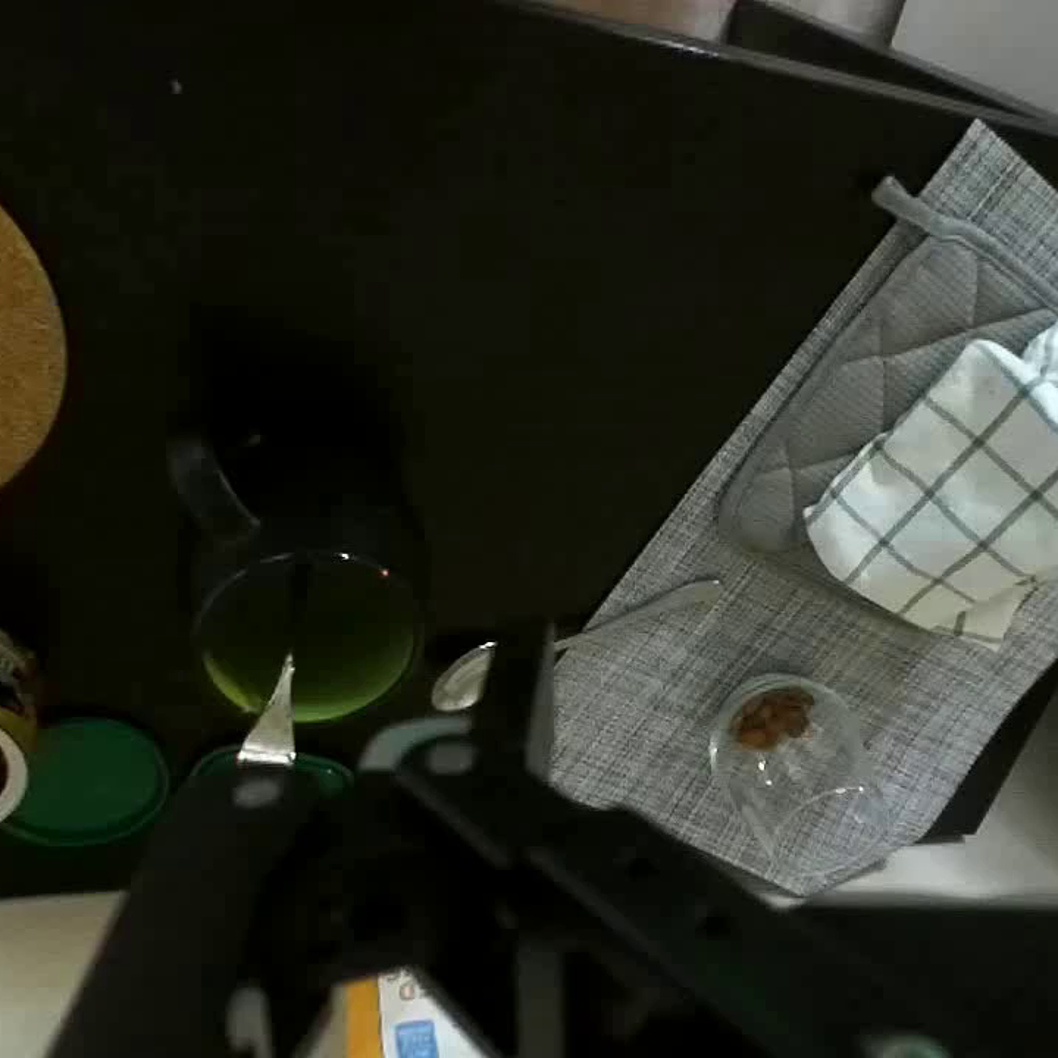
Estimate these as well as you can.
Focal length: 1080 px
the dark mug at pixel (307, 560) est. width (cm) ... 8.9
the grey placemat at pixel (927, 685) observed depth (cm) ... 71.7
